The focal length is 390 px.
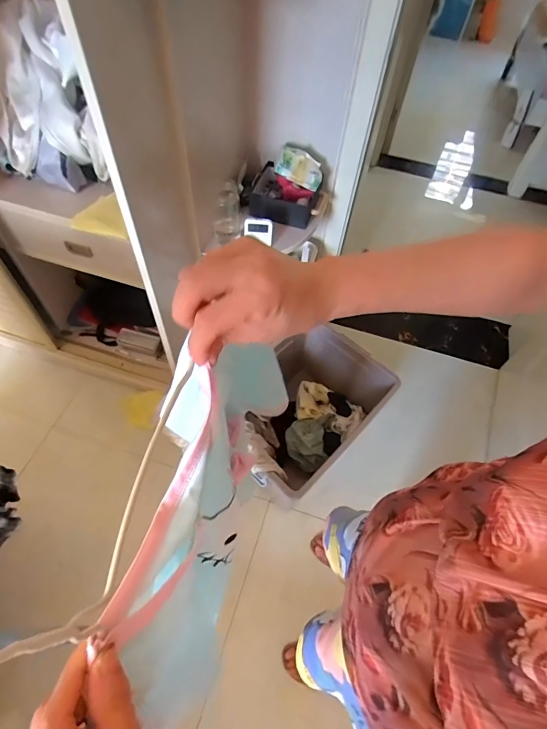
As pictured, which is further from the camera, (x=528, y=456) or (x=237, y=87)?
(x=237, y=87)

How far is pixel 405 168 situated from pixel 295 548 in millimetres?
1972

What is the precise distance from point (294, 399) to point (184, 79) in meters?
1.00

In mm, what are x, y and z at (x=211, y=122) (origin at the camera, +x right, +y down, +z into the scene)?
(-182, -706, 1128)

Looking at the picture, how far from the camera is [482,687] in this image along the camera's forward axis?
20.1 centimetres

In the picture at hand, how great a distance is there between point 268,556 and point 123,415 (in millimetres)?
724

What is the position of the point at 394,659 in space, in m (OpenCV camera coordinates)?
(0.099, 0.243, 0.319)

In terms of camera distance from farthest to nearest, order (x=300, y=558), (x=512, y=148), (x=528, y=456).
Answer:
(x=512, y=148) > (x=300, y=558) > (x=528, y=456)

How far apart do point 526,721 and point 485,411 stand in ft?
4.88

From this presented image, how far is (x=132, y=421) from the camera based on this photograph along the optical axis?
1375mm

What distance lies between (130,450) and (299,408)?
0.67m

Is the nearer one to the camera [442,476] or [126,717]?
[126,717]

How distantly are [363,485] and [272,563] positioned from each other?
408 millimetres

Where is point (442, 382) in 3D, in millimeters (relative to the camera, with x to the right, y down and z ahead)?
(623, 66, 1427)

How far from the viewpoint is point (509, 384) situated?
4.639 ft

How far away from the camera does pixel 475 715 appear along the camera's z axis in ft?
0.66

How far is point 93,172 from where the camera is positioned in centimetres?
93.3

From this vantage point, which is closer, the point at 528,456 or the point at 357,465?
the point at 528,456

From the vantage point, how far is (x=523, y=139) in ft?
7.22

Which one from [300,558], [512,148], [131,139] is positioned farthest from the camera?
[512,148]

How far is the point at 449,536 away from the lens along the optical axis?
0.27 metres

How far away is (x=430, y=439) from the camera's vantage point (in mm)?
1478

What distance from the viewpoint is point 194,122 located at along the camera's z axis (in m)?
1.13
